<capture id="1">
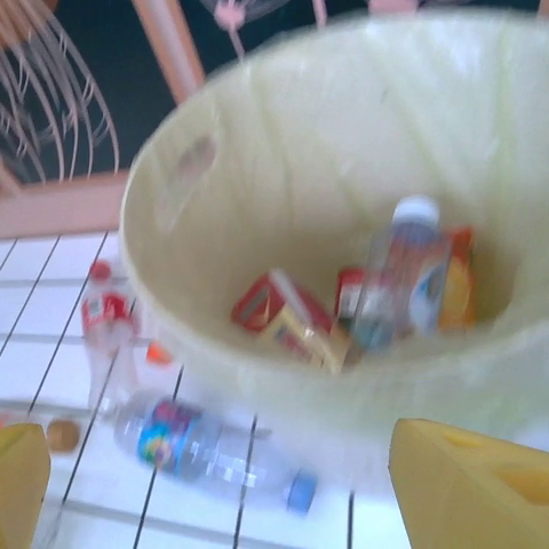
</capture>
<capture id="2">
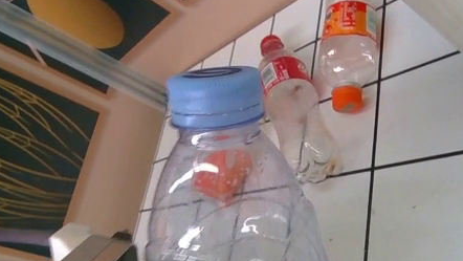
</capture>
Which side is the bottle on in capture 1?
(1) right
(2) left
(2) left
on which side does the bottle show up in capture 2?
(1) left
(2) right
(2) right
